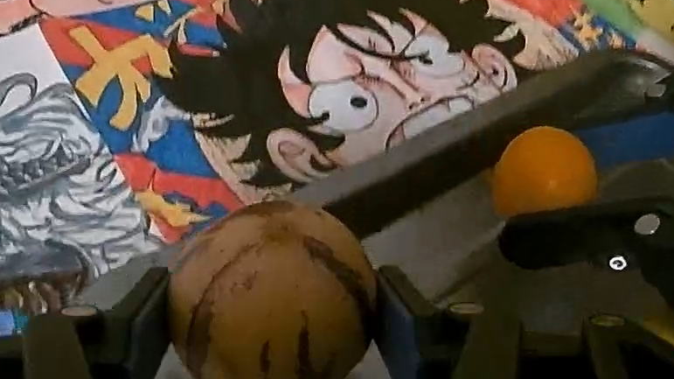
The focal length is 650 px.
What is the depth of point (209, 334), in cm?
12.6
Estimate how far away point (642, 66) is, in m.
0.281
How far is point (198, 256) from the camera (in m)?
0.136
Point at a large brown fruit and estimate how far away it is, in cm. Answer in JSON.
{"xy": [273, 293], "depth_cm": 12.6}
